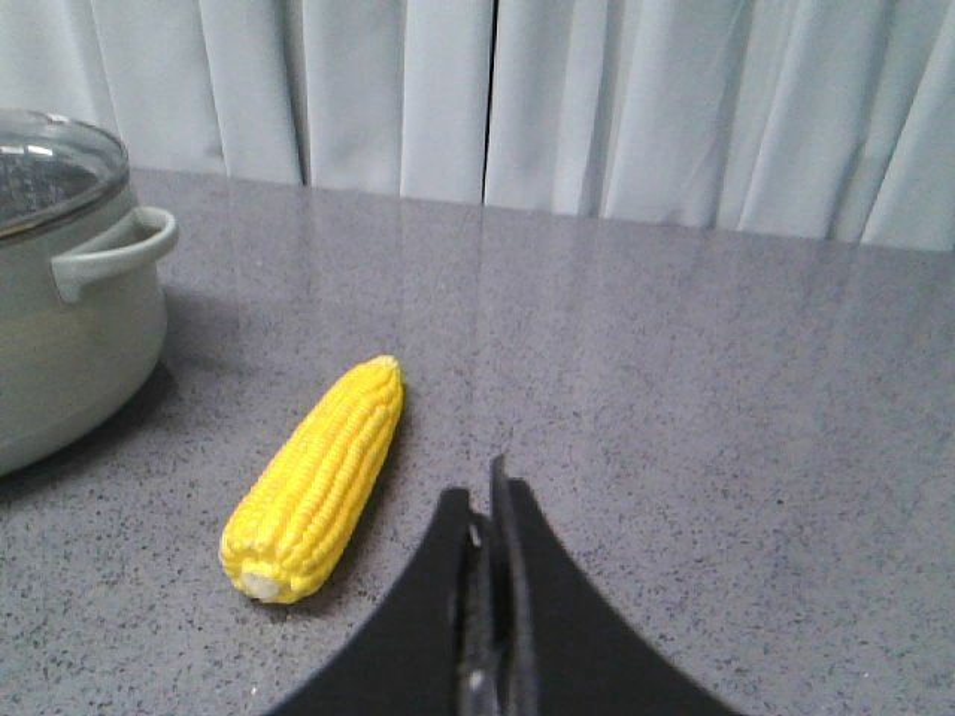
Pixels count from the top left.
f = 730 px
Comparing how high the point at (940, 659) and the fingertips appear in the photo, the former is lower.
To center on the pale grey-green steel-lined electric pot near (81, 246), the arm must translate left.
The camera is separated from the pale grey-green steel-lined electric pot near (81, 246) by 359 millimetres.
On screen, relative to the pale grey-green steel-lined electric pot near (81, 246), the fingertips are lower.
